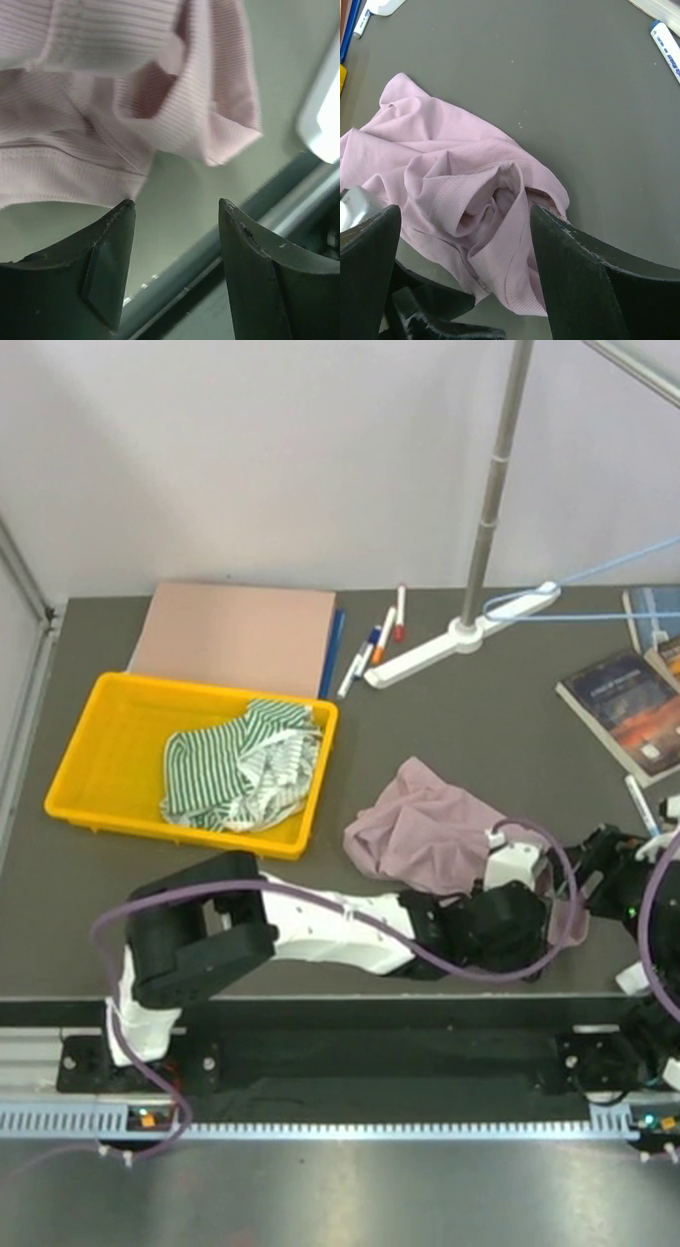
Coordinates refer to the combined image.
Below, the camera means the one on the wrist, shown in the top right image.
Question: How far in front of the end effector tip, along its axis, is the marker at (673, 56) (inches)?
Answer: 6.4 inches

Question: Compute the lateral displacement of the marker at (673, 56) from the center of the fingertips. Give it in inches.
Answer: 7.5 inches to the right

